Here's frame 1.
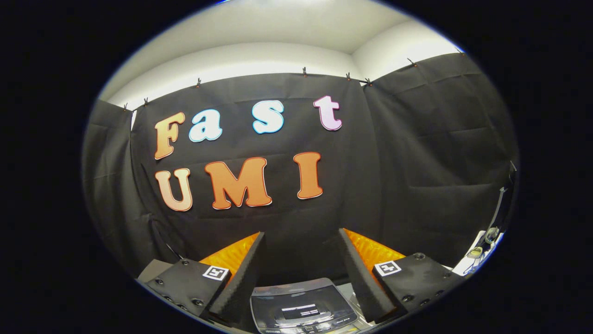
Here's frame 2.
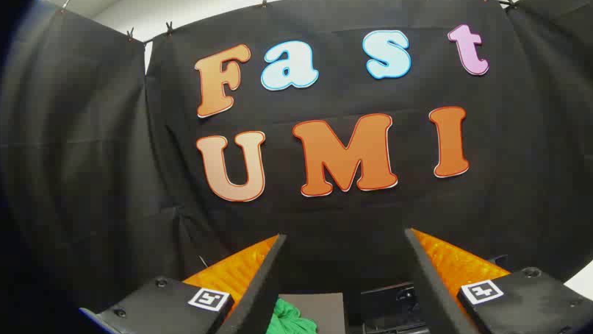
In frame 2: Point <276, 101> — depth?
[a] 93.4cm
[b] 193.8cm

a

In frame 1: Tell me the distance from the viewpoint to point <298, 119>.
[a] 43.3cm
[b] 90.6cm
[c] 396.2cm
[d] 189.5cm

b

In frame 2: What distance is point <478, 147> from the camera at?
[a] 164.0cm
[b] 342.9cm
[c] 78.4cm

c

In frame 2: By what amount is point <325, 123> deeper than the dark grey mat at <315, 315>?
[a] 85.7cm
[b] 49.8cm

b

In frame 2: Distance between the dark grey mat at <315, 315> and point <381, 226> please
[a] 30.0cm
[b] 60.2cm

b

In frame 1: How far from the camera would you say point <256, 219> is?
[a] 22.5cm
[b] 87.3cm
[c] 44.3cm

b

